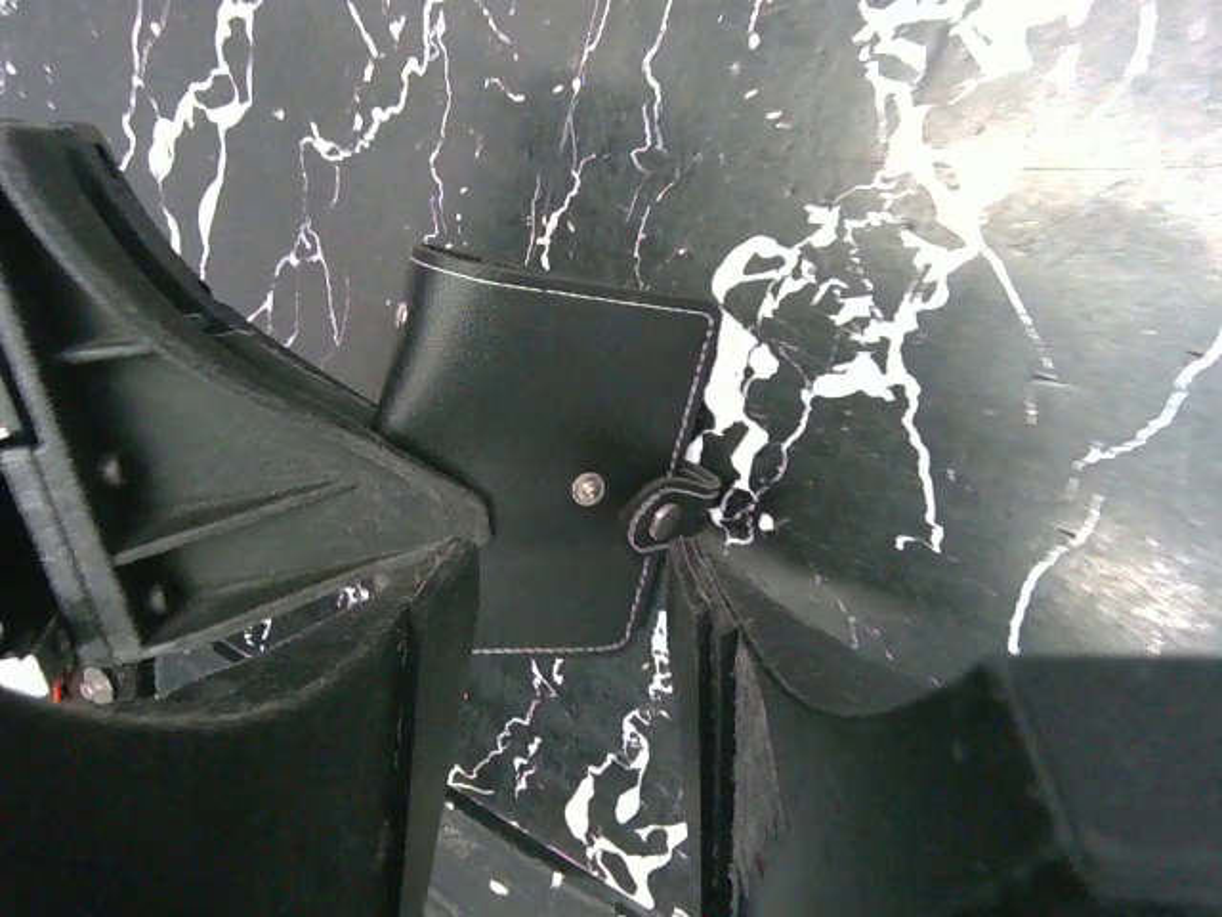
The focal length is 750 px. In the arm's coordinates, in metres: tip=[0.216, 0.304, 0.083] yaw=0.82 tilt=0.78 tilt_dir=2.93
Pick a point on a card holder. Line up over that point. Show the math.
Card holder: pixel (548, 390)
Spot straight below the gripper: (661, 493)
Offset right in the picture ~ -0.020 m
Offset up in the picture ~ 0.028 m
Picture right, in the arm's axes = (cos(yaw), sin(yaw)) = (cos(0.82), sin(0.82)) = (0.682, 0.731)
Picture up, in the arm's axes = (-sin(yaw), cos(yaw)) = (-0.731, 0.682)
Move = offset right * picture right + offset up * picture up = -0.020 * (0.682, 0.731) + 0.028 * (-0.731, 0.682) = (-0.034, 0.004) m
Target = tip + move = (0.216, 0.304) + (-0.034, 0.004) = (0.182, 0.308) m
Length of the move = sqrt((-0.034)**2 + 0.004**2) = 0.034 m
Lined up already (within 0.02 m)? 0.034 >= 0.02, so no
